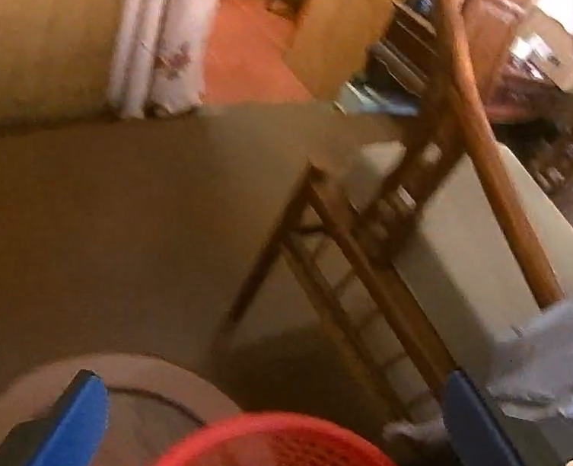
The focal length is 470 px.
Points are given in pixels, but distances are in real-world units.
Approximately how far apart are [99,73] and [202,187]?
0.51 meters

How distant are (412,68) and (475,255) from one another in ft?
4.21

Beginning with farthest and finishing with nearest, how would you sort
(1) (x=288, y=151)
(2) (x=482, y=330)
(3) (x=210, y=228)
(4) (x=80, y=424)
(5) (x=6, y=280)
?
(1) (x=288, y=151) → (3) (x=210, y=228) → (5) (x=6, y=280) → (2) (x=482, y=330) → (4) (x=80, y=424)

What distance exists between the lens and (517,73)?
176.7cm

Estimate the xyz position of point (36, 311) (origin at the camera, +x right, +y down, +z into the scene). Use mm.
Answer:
(-494, 153, 822)

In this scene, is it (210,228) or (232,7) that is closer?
(210,228)

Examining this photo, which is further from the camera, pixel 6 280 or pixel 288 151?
pixel 288 151

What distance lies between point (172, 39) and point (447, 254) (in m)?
1.12

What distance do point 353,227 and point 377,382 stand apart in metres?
0.23

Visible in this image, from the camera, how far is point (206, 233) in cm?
115.0

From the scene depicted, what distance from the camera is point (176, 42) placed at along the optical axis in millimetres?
1335

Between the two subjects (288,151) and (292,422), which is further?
(288,151)

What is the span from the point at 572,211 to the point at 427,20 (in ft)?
4.22

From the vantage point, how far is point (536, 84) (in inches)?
73.06

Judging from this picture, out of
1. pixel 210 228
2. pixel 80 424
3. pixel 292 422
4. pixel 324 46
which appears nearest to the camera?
pixel 80 424

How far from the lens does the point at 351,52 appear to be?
195.2cm

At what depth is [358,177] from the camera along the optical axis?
0.67 metres

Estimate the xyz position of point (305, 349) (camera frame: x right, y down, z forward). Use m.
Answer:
(0.043, 0.257, 1.017)

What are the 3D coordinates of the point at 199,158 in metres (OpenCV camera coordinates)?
(-0.252, -0.218, 1.338)

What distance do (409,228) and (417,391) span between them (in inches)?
9.47

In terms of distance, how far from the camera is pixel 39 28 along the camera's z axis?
3.574 feet

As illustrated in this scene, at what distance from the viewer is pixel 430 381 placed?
559mm

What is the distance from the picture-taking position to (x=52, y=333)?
2.652 ft
